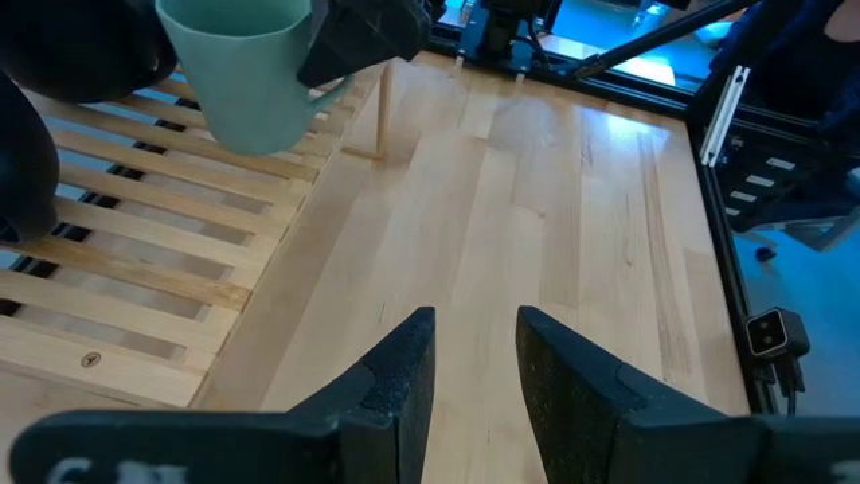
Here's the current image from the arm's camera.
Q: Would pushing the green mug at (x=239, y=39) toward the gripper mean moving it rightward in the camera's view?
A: yes
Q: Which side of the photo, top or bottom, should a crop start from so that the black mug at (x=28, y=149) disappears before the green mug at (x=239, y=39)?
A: bottom
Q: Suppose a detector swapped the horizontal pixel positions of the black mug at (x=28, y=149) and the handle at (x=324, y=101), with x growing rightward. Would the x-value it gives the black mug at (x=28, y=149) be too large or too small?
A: too large
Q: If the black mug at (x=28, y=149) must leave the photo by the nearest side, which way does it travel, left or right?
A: left
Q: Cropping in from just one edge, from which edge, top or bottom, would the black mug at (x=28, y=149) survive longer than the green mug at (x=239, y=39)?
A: top
